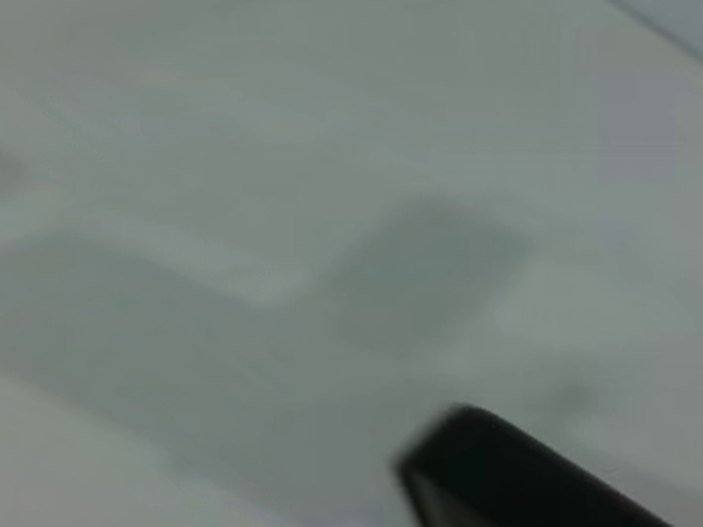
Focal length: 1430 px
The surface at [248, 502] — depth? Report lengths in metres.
0.316 m
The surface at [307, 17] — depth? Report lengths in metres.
0.557 m
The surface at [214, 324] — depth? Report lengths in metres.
0.376 m
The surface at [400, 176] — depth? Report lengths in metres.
0.448 m
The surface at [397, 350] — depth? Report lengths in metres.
0.368 m
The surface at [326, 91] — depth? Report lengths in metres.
0.500 m
